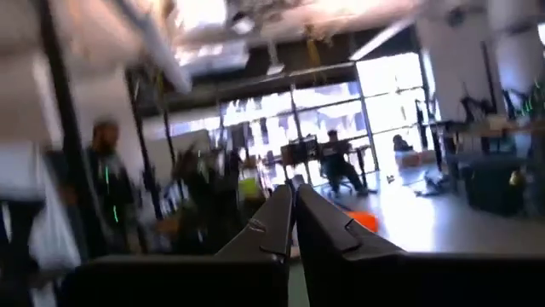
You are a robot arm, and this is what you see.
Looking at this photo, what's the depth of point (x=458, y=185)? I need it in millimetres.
2629 millimetres
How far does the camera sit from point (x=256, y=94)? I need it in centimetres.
328.4 centimetres
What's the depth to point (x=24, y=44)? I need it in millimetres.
2355 millimetres
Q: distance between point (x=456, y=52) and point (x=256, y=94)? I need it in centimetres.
218.0 centimetres
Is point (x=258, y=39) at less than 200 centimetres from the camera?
nope
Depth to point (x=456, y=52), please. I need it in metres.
2.872 metres
